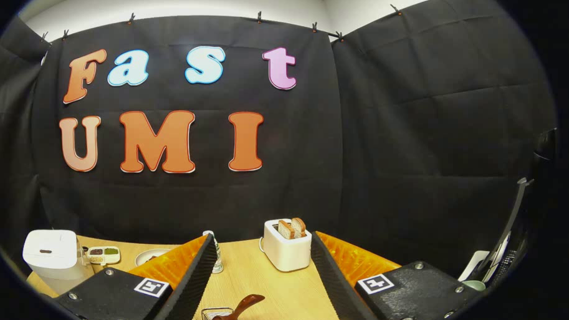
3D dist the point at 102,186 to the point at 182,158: 47.6 cm
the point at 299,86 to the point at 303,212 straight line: 78.5 cm
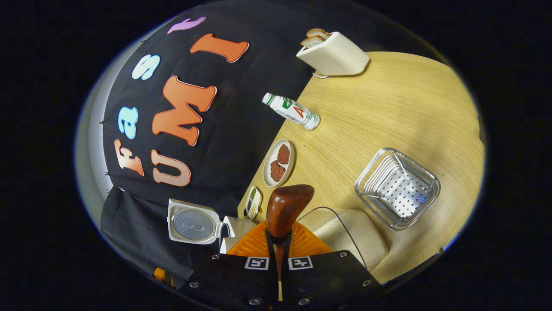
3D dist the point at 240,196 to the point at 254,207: 41.9 cm
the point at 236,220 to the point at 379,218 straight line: 46.4 cm
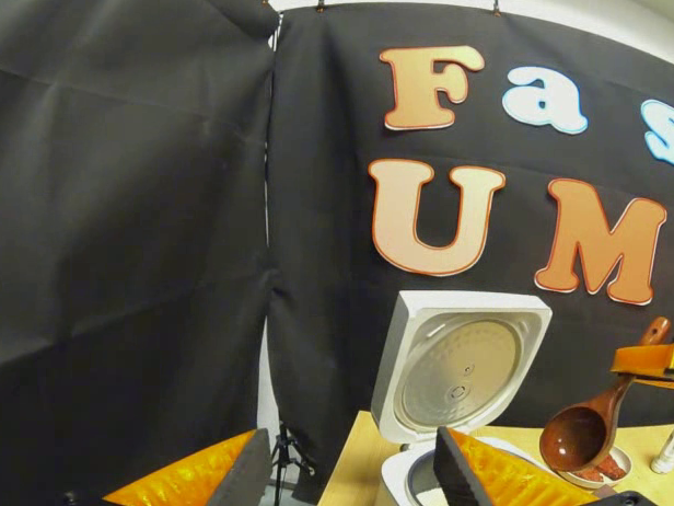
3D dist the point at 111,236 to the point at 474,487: 57.7 cm
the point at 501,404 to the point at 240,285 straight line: 65.8 cm
